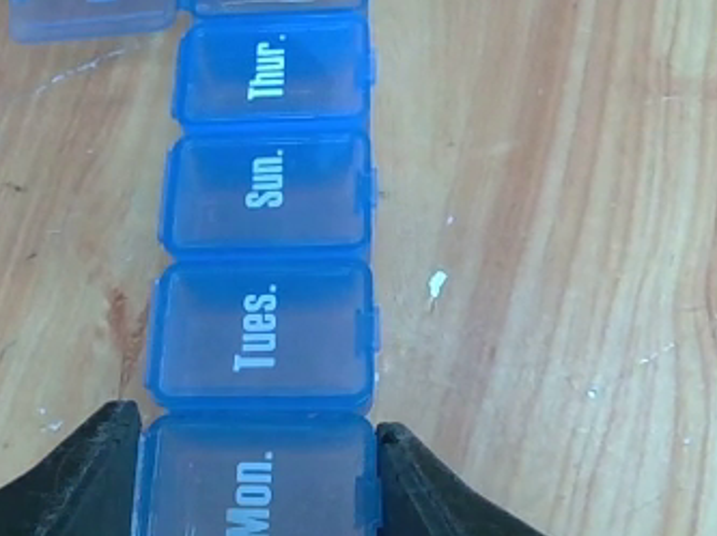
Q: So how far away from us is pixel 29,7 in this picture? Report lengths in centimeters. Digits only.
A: 21.3
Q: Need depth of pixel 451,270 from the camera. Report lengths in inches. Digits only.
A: 7.6
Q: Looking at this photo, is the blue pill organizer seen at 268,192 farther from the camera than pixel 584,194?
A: No.
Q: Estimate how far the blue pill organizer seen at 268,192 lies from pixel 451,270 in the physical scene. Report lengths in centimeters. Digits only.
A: 5.5
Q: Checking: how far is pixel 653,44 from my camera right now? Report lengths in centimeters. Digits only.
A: 21.1
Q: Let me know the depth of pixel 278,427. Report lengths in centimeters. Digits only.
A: 13.3
